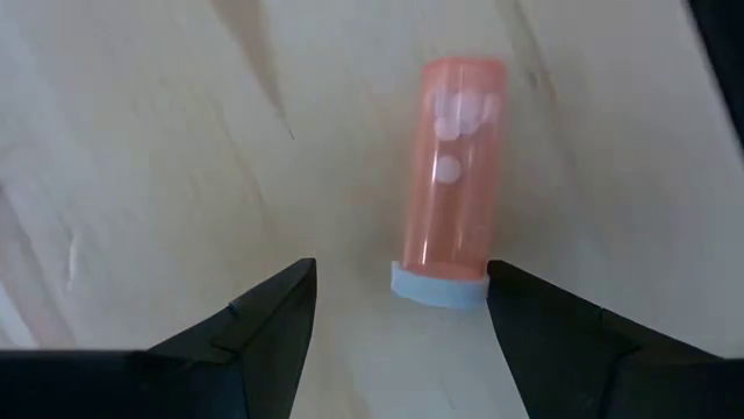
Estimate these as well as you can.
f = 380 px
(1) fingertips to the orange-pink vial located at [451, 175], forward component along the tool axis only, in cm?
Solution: about 1.0 cm
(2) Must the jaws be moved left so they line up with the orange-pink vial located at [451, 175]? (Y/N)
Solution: N
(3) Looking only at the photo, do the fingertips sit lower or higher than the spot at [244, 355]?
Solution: higher
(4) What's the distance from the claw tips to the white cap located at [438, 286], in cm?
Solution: about 0.9 cm
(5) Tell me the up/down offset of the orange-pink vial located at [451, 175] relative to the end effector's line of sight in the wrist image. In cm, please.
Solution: up by 2.8 cm
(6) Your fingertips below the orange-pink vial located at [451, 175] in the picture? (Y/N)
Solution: Y
